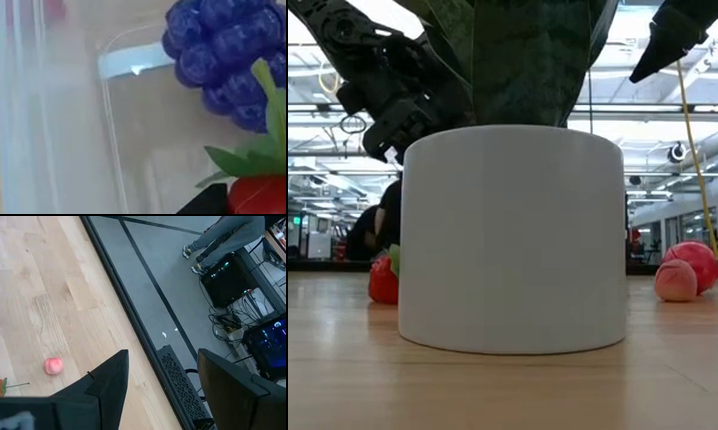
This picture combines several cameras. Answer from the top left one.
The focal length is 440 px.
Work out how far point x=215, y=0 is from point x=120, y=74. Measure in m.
Close to 0.065 meters.
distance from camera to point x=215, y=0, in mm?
It's about 149 millimeters away.
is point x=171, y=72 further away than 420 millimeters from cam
No
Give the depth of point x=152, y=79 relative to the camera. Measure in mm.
Approximately 196 millimeters.
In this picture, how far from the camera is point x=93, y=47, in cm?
Roughly 20.9 centimeters from the viewpoint.
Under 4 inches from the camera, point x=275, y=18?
No
